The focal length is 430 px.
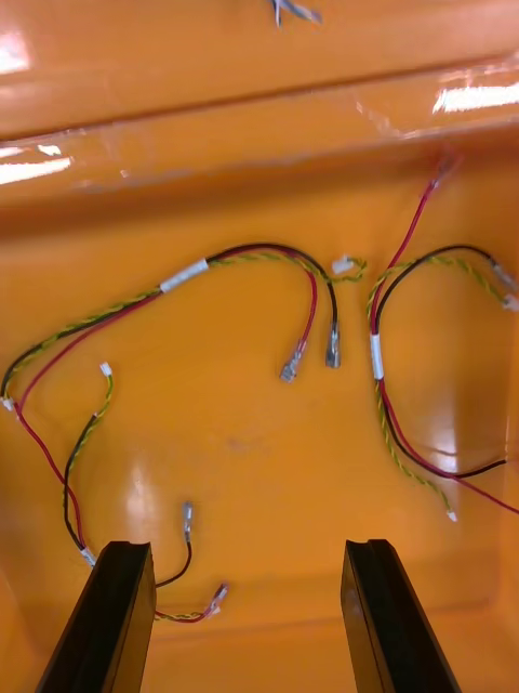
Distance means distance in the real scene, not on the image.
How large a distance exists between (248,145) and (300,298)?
0.090m

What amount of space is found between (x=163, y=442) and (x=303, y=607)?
0.144m

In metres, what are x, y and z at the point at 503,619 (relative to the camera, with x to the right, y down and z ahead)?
(0.154, 0.167, 0.257)

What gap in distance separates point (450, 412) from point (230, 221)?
14.6cm

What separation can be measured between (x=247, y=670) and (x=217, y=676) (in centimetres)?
1.8

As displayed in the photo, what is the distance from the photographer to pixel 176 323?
0.203 m

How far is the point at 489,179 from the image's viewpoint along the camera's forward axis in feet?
0.595

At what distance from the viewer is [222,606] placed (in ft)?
0.868

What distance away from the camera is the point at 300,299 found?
19.9 centimetres

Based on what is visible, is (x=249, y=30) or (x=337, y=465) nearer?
(x=249, y=30)

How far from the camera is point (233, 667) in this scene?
25.8cm

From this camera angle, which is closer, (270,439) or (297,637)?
(270,439)

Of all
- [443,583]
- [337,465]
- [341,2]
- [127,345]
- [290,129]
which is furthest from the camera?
[443,583]

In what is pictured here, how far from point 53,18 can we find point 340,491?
25.1 centimetres

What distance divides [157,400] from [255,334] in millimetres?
61

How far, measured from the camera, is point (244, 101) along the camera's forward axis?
0.117m

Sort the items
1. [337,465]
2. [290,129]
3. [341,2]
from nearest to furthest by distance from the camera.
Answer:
[290,129] → [341,2] → [337,465]

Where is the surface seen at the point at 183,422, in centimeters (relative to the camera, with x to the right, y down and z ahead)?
(-3.5, 4.0, 22.1)

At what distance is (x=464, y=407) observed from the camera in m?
0.219

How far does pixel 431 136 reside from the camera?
12.0 centimetres

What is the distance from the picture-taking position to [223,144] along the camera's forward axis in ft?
0.389

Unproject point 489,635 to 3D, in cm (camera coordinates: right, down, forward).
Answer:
(14.5, 17.5, 25.5)

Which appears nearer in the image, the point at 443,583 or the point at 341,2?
the point at 341,2
